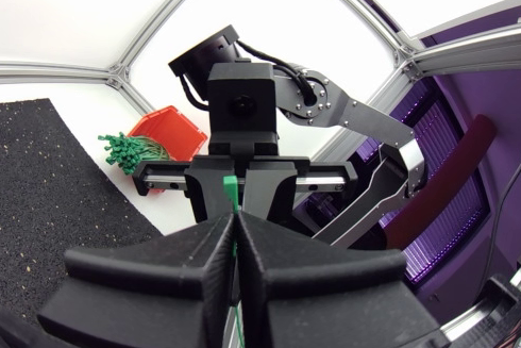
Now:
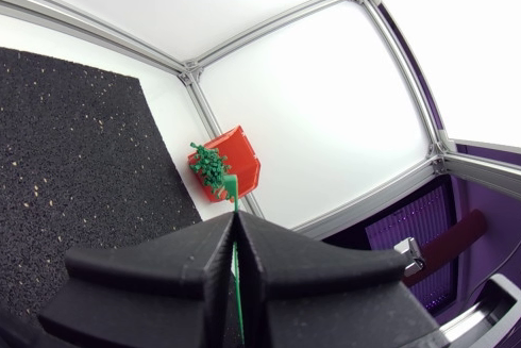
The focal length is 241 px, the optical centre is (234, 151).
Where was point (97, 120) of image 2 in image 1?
[2, 146]
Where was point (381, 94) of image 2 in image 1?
[315, 18]
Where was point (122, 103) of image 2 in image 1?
[30, 124]
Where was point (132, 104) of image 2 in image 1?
[41, 122]
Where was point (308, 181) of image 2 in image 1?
hidden
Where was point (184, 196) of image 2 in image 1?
[111, 192]
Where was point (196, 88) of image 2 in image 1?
[127, 88]
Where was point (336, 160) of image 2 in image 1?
hidden
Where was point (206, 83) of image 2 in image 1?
[136, 79]
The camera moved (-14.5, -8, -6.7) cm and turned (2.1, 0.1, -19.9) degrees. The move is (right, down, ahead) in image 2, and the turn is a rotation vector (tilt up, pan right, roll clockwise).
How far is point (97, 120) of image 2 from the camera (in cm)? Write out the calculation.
In image 1: (2, 146)
Lens distortion: too large to triangulate
Depth by eye ≈ 32.2 cm
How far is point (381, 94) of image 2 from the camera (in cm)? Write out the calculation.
In image 1: (315, 18)
Lens distortion: too large to triangulate
Depth by eye ≈ 73.3 cm
